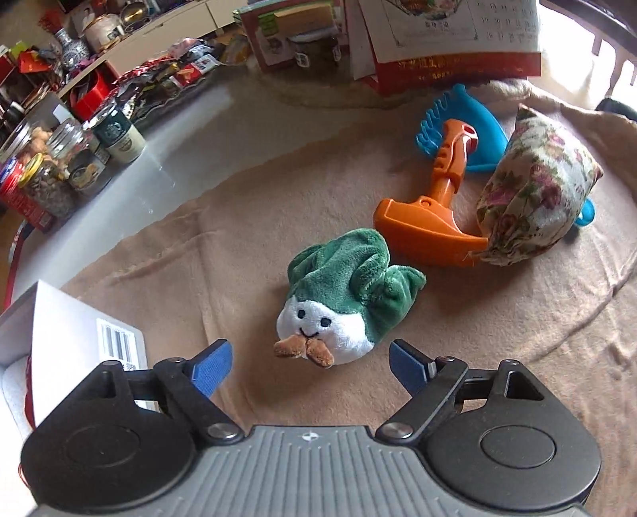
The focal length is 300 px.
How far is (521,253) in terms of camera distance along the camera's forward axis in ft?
0.516

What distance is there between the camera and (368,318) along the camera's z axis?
0.157 metres

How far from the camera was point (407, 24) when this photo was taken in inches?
6.80

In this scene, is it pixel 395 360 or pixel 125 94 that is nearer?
pixel 395 360

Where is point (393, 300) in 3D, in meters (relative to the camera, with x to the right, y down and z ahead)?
(0.043, 0.015, 0.154)

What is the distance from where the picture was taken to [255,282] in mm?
227

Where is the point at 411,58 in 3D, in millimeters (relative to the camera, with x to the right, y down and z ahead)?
(85, -186, 199)

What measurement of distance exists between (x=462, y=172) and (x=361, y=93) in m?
0.148

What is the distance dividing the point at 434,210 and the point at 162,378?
176 mm

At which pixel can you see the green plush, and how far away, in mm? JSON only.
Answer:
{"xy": [342, 306], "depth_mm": 152}

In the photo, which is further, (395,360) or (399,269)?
(399,269)

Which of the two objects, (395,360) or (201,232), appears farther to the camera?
(201,232)

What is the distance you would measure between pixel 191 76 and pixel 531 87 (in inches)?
19.35

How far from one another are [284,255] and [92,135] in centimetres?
37.3

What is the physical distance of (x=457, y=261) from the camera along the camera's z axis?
178 mm

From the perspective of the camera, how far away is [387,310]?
0.155 meters

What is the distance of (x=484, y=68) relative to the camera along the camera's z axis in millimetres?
216

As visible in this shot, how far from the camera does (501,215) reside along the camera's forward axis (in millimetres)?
158
